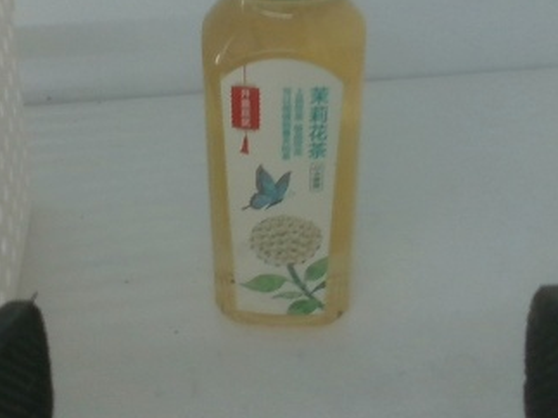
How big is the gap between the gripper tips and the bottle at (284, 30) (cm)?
approx. 15.5 cm
